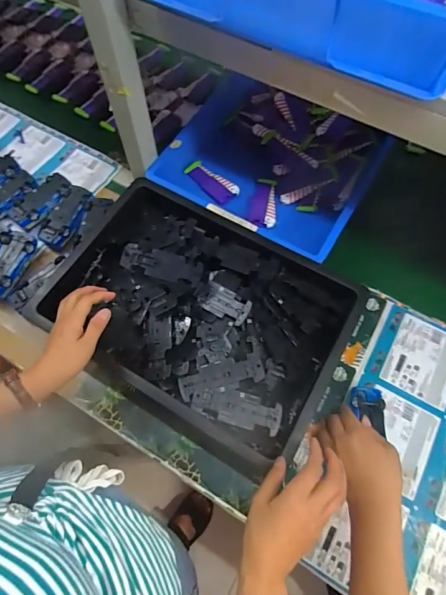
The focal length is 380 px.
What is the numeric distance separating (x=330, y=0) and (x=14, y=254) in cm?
60.8

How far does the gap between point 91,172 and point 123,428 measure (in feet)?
1.744

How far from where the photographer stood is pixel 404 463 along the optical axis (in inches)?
22.54

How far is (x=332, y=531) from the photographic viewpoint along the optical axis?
53.8 centimetres

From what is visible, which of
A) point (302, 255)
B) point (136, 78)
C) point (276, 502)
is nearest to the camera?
point (276, 502)

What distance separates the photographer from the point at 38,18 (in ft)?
3.283

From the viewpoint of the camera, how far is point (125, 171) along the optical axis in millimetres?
809

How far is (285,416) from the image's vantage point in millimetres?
525

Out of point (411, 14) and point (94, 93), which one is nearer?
point (411, 14)

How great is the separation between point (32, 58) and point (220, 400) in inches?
37.58

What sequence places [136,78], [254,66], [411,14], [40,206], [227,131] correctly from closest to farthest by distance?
[411,14]
[254,66]
[136,78]
[40,206]
[227,131]

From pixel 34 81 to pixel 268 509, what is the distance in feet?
3.371

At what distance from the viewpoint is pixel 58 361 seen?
1.498 feet

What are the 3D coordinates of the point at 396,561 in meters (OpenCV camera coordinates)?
(0.203, 0.308, 0.439)

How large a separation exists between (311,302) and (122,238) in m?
0.330

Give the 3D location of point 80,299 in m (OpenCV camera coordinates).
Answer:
(-0.189, 0.002, 0.497)

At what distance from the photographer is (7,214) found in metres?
0.718

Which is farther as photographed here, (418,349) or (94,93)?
(94,93)

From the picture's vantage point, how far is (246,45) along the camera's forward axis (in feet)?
1.424

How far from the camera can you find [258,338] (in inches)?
23.44

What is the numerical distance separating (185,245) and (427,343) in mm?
451

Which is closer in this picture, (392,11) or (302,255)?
(392,11)

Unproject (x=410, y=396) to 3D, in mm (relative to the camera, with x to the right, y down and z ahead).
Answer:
(308, 162, 617)
